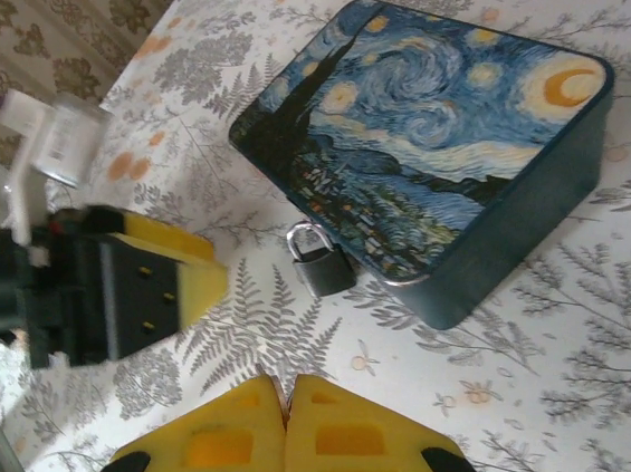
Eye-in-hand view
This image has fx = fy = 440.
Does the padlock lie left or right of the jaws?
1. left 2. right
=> 2
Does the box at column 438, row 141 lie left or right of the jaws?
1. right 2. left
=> 1
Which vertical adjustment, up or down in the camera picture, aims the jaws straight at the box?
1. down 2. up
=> 2
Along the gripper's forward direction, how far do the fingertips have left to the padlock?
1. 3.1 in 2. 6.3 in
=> 2
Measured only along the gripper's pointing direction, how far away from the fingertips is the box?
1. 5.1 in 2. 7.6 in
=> 1
